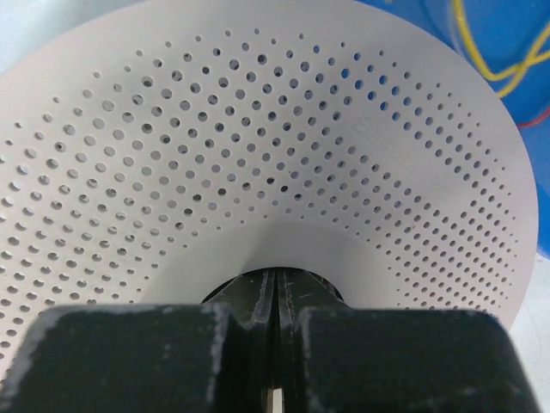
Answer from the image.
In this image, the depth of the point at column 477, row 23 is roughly 5.6 inches.
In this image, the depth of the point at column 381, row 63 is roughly 3.2 inches.
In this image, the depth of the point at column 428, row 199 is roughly 4.0 inches.
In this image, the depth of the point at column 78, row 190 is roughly 3.2 inches.
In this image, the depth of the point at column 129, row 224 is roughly 3.4 inches.
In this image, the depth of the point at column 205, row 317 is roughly 1.3 inches.
